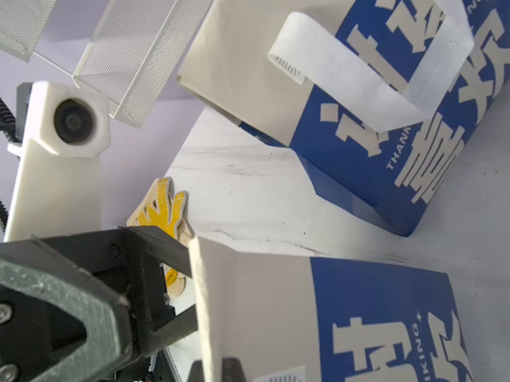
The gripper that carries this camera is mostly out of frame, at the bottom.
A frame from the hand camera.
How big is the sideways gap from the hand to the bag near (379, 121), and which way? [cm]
right by 11.3cm
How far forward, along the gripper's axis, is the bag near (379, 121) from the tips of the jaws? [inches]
approximately 5.7in
